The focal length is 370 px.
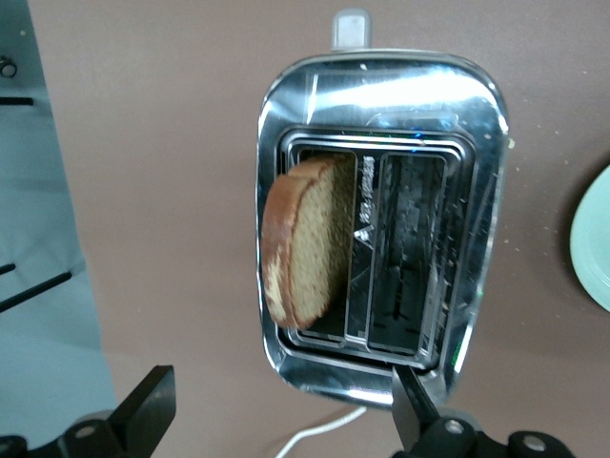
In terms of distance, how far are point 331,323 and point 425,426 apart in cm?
16.5

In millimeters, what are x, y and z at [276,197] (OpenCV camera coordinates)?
(-17, -20, 203)

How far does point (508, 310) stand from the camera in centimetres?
41.4

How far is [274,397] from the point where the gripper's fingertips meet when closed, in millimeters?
432

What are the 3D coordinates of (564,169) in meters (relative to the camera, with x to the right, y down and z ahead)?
(0.249, -0.062, 0.355)

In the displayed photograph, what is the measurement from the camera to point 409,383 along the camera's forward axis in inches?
5.16

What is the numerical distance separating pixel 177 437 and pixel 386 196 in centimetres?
62.6

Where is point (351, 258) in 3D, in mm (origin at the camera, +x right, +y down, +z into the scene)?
(28, 17, 247)

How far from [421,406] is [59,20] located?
1.906 ft

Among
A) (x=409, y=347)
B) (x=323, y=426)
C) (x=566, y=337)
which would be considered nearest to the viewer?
(x=409, y=347)

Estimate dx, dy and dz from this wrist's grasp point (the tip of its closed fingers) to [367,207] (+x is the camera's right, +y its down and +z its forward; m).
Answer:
(0.047, -0.078, 0.068)

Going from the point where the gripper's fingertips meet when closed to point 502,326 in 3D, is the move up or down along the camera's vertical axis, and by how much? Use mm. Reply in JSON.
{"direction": "down", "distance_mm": 46}

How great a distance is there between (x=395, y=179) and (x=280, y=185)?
0.275ft

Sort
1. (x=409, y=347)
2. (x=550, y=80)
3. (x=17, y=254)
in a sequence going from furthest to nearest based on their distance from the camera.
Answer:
(x=17, y=254) > (x=550, y=80) > (x=409, y=347)

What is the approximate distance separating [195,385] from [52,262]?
158.2cm

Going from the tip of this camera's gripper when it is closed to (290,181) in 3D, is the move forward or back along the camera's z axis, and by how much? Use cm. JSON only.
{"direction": "forward", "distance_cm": 4.4}

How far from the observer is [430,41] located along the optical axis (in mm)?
354

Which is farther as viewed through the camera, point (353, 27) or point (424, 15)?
point (424, 15)

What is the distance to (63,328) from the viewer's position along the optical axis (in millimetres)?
1881

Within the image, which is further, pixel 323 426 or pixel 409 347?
pixel 323 426

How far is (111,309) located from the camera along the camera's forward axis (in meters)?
0.590

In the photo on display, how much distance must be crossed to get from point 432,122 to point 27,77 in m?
1.851

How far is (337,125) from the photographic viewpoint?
220 millimetres

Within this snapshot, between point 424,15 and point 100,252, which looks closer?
point 424,15

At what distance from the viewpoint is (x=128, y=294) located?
22.41 inches

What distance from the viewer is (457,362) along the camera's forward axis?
0.253 metres

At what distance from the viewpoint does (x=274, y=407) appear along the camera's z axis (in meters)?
0.558
